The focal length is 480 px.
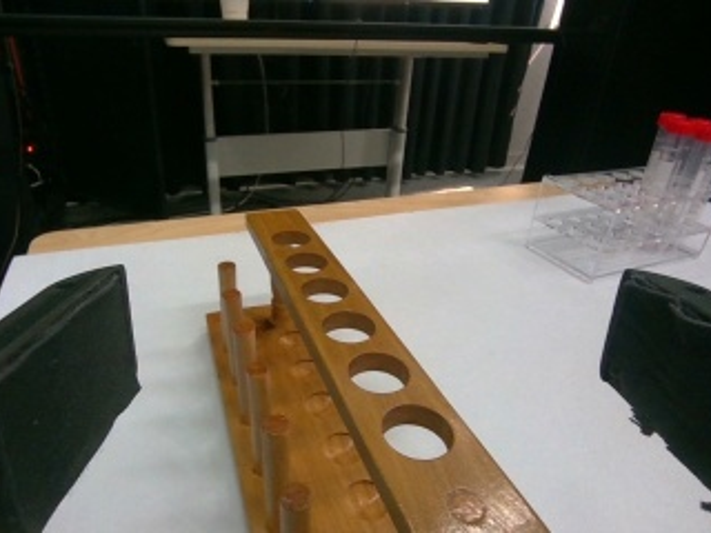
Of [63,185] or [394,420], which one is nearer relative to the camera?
[394,420]

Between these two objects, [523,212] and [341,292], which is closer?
[341,292]

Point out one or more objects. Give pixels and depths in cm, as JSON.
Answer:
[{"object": "wooden rack", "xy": [352, 367], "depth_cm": 18.6}]

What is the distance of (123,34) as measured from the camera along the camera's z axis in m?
0.97

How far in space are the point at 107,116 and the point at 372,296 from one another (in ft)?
5.26

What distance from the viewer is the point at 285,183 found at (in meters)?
2.39

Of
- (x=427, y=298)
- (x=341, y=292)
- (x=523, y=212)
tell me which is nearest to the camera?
(x=341, y=292)

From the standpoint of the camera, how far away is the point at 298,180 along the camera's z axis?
2.41 m

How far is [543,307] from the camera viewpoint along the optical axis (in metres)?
0.40

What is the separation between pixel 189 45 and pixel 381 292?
1.04 metres

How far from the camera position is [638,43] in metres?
1.35

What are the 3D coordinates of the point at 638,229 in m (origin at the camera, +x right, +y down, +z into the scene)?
(0.258, -0.033, 0.457)

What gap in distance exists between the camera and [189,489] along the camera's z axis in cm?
22.2

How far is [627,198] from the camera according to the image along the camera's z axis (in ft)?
1.43

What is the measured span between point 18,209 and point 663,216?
56.79 inches

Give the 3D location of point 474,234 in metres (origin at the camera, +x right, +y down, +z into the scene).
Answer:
(0.123, -0.034, 0.514)

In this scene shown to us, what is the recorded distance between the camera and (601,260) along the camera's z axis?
18.31 inches

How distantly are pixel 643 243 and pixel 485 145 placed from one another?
2372 mm
